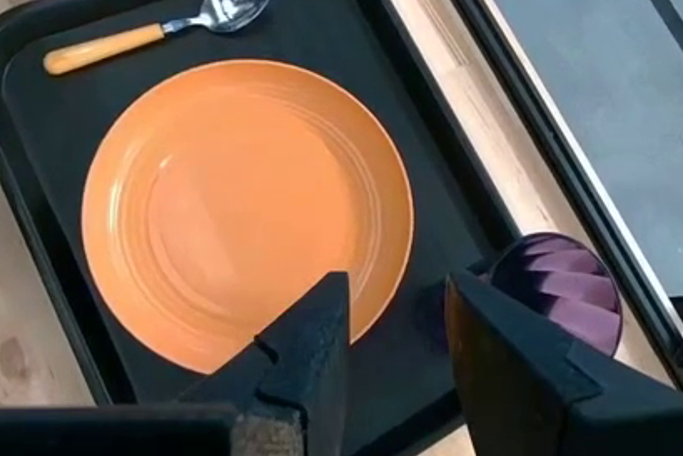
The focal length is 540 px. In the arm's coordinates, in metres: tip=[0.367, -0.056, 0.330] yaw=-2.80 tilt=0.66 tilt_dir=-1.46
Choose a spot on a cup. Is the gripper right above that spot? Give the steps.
Cup: pixel (563, 286)
Spot straight below the gripper: (291, 340)
Offset right in the image ≈ 0.162 m
Offset up in the image ≈ 0.031 m
Image right, in the arm's axes = (cos(yaw), sin(yaw)) = (cos(-2.80), sin(-2.80)) = (-0.942, -0.335)
Image up, in the arm's axes = (-sin(yaw), cos(yaw)) = (0.335, -0.942)
Move = offset right × image right + offset up × image up = 0.162 × (-0.942, -0.335) + 0.031 × (0.335, -0.942) = (-0.142, -0.083) m
Target = tip + move = (0.367, -0.056) + (-0.142, -0.083) = (0.225, -0.139) m
Length of the move = √((-0.142)² + (-0.083)²) = 0.164 m
Lined up (within 0.02 m)? 0.164 ≥ 0.02, so no
